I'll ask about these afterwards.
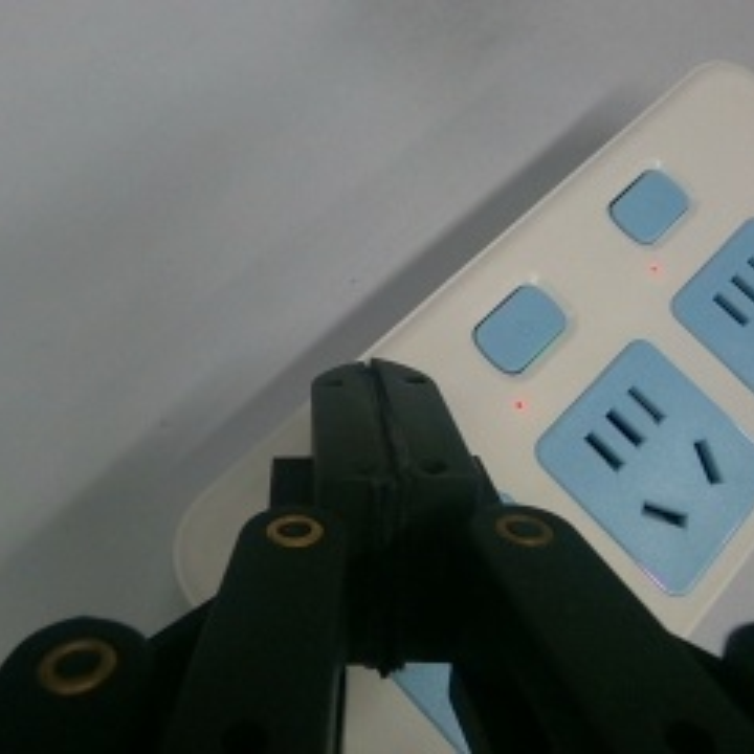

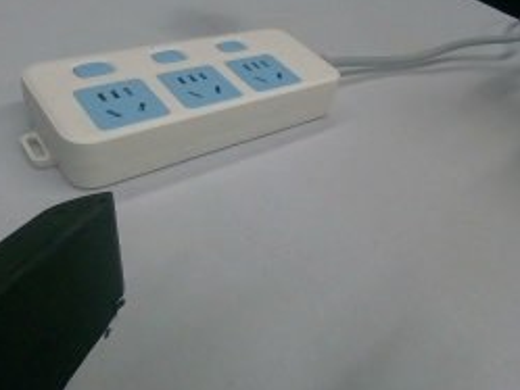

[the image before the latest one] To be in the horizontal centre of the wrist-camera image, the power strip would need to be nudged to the left.
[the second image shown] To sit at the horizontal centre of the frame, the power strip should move right.
